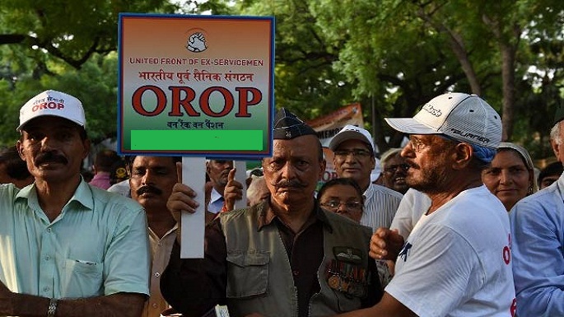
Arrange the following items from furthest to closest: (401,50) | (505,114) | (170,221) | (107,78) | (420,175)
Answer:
1. (107,78)
2. (401,50)
3. (505,114)
4. (170,221)
5. (420,175)

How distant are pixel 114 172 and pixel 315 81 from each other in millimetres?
20958

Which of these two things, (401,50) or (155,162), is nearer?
(155,162)

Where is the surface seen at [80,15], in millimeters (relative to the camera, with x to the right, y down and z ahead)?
(-2780, -1974, 12578)

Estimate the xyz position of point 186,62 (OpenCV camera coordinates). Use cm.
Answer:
(-42, -42, 398)

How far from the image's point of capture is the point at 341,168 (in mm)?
7055

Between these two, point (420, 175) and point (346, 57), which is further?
point (346, 57)

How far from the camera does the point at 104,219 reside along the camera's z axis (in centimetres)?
401

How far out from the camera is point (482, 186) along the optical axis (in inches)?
155

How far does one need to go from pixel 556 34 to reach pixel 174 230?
14.1 metres

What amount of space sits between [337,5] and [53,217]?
1602cm

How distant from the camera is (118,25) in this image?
397cm

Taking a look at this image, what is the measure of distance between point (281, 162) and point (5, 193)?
126cm

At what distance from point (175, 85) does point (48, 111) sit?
0.57m

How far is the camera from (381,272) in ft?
14.7

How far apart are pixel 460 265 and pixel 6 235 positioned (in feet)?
6.28

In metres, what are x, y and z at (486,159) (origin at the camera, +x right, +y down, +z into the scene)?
(0.88, 0.00, 3.95)

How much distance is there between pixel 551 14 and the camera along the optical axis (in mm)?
12516

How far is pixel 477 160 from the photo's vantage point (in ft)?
12.9

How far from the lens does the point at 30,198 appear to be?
13.2 feet

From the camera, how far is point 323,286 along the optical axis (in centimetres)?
402

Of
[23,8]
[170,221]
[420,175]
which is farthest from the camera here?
[23,8]

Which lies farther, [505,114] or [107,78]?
[107,78]
